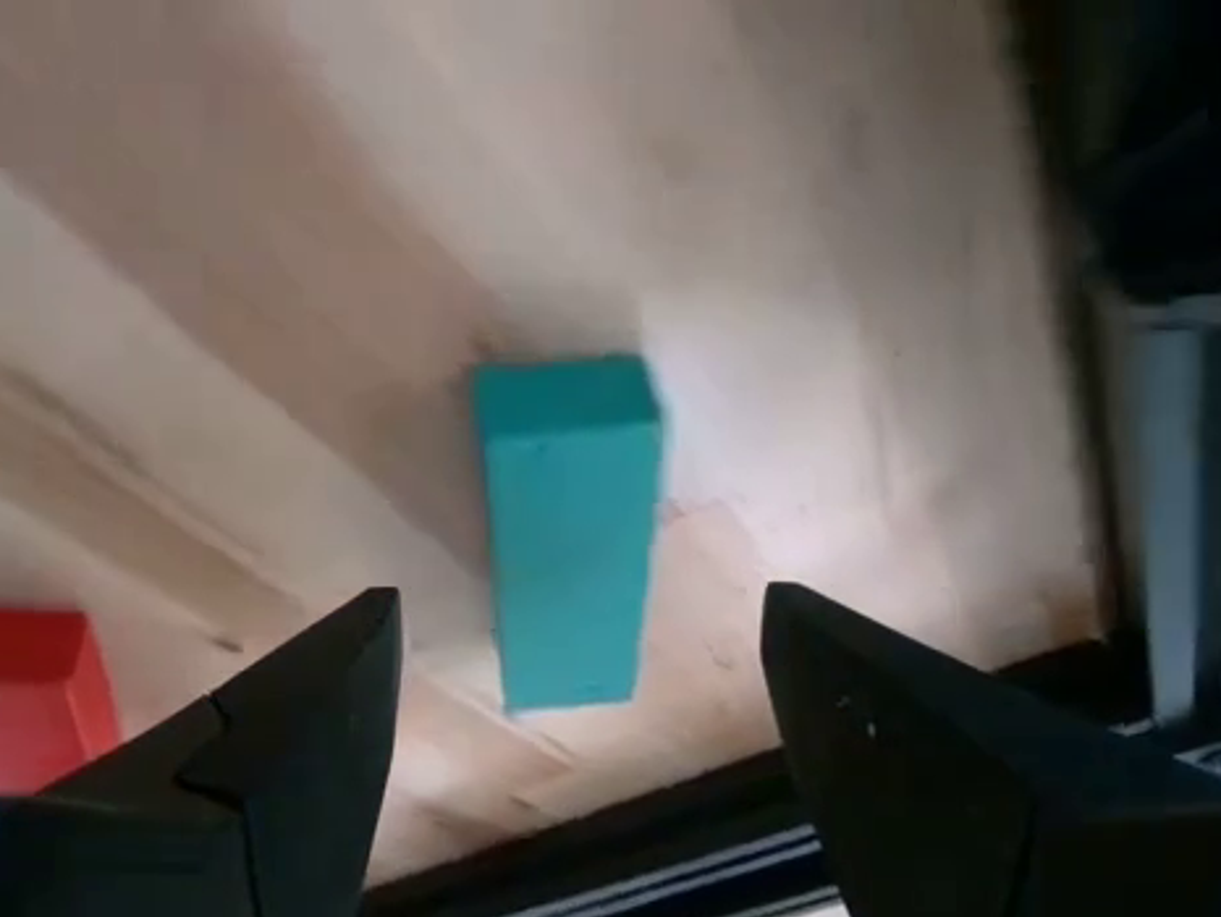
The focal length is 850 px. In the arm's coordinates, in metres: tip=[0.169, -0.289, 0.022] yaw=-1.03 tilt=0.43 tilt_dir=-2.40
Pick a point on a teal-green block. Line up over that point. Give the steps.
Teal-green block: pixel (567, 415)
Spot straight below the gripper: (576, 528)
Error right in the picture ≈ -0.003 m
Error up in the picture ≈ 0.019 m
Picture right, in the arm's axes = (cos(yaw), sin(yaw)) = (cos(-1.03), sin(-1.03)) = (0.515, -0.857)
Picture up, in the arm's axes = (-sin(yaw), cos(yaw)) = (0.857, 0.515)
Move = error right × picture right + error up × picture up = -0.003 × (0.515, -0.857) + 0.019 × (0.857, 0.515) = (0.015, 0.012) m
New position = tip + move = (0.169, -0.289) + (0.015, 0.012) = (0.184, -0.277) m
Length of the move = √(0.015² + 0.012²) = 0.019 m
Lined up before moving (within 0.02 m)? 0.019 < 0.02, so yes
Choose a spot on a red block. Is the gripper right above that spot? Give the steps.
Red block: pixel (9, 682)
Spot straight below the gripper: (576, 528)
Error right in the picture ≈ -0.090 m
Error up in the picture ≈ -0.027 m
Picture right, in the arm's axes = (cos(yaw), sin(yaw)) = (cos(-1.03), sin(-1.03)) = (0.515, -0.857)
Picture up, in the arm's axes = (-sin(yaw), cos(yaw)) = (0.857, 0.515)
Move = error right × picture right + error up × picture up = -0.090 × (0.515, -0.857) + (-0.027) × (0.857, 0.515) = (-0.069, 0.063) m
New position = tip + move = (0.169, -0.289) + (-0.069, 0.063) = (0.100, -0.226) m
Length of the move = √((-0.069)² + 0.063²) = 0.093 m
Lined up (within 0.02 m)? 0.093 ≥ 0.02, so no
